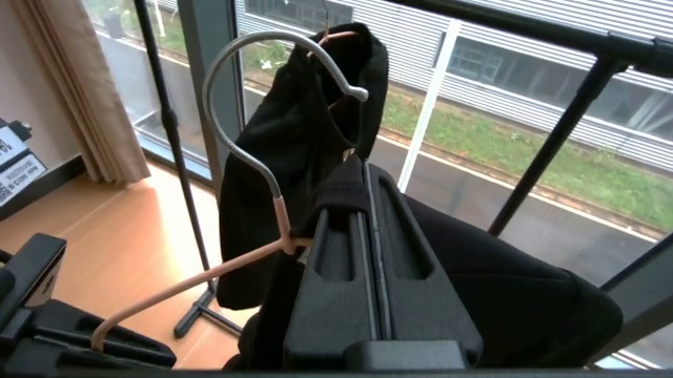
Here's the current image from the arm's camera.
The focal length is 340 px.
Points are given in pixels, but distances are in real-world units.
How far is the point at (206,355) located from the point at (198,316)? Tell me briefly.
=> Approximately 0.15 metres.
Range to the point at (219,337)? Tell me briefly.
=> 1.20 metres.
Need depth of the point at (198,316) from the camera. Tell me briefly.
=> About 1.24 metres.
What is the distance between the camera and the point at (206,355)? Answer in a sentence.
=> The point at (206,355) sits about 1.16 metres away.
